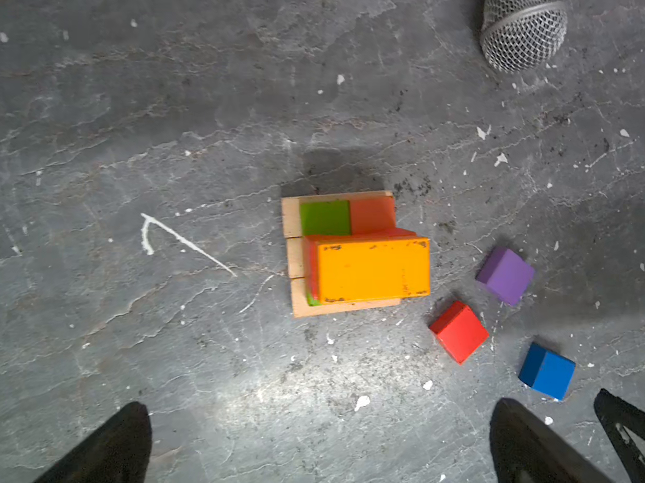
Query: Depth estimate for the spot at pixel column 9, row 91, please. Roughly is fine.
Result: 20 centimetres
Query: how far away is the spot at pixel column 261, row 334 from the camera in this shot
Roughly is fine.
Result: 25 centimetres
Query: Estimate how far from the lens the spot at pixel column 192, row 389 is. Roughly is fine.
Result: 24 centimetres
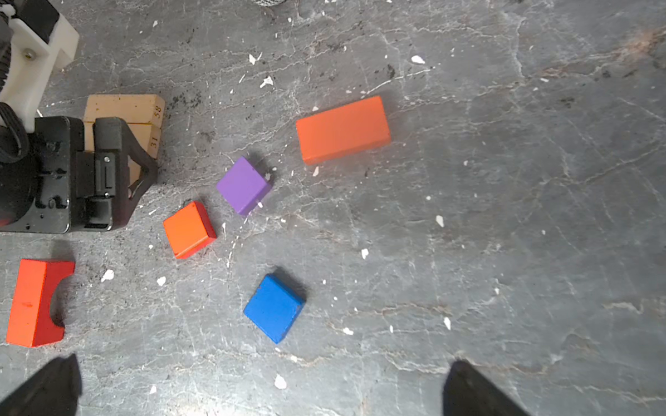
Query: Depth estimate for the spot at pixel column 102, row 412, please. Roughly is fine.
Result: 27 centimetres
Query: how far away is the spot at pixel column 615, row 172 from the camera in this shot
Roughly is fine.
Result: 25 centimetres
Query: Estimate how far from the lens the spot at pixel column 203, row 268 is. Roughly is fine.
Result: 28 centimetres
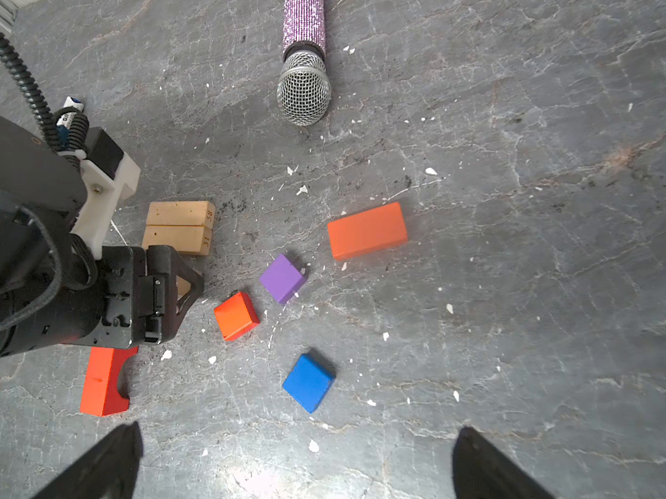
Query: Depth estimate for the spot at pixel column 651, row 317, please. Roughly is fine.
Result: 22 centimetres
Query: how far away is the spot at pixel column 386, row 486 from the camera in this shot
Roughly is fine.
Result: 23 centimetres
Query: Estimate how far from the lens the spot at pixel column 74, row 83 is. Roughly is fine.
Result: 43 centimetres
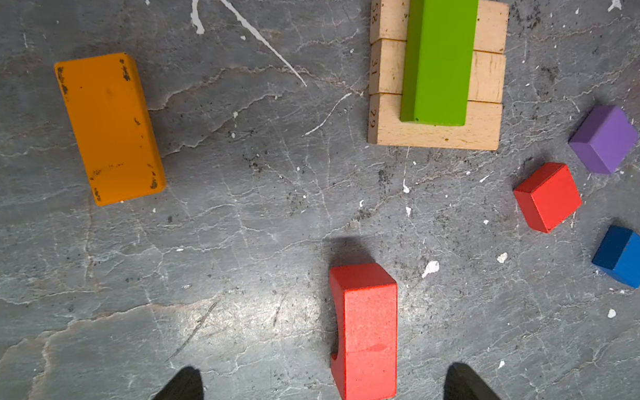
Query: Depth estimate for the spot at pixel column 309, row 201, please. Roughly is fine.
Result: 19 centimetres
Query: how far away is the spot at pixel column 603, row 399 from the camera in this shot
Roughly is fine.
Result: 27 centimetres
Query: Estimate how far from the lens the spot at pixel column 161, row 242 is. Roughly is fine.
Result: 18 centimetres
